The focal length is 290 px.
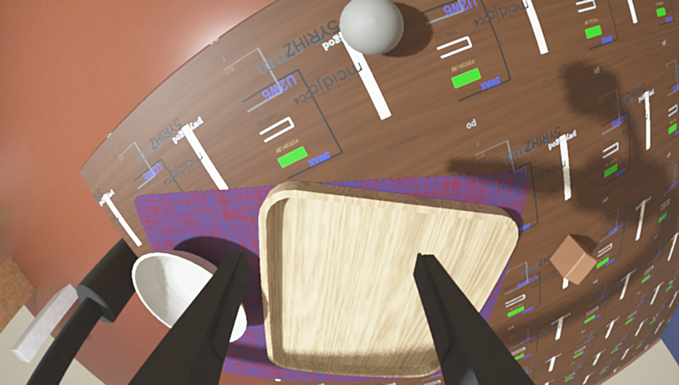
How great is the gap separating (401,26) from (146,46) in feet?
3.415

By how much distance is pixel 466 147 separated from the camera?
0.226 metres

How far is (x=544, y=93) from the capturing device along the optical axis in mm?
199

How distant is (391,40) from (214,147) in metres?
0.168

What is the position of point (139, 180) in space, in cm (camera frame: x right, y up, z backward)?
(-20.7, 1.3, -24.9)

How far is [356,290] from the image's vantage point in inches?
11.61

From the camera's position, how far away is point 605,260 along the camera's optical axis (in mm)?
282

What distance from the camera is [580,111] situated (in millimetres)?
202

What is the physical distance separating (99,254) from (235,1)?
151.5 centimetres

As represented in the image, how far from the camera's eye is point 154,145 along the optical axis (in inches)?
9.16

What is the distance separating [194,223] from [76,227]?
1.639m

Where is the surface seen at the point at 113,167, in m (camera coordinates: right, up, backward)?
(-0.244, 0.027, -0.244)

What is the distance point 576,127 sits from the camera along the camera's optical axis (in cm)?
20.9

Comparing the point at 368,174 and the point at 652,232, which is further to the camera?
the point at 652,232

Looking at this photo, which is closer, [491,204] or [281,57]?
[281,57]

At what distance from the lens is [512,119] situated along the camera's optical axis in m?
0.212

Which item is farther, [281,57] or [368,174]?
[368,174]
